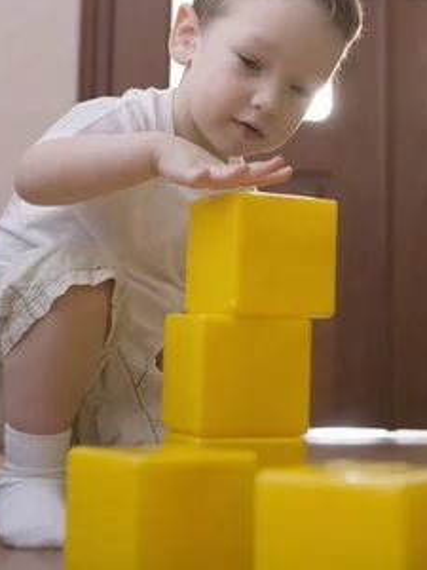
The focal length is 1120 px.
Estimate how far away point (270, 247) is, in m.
0.941
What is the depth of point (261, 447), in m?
0.928
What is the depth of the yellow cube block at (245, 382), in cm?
93.0
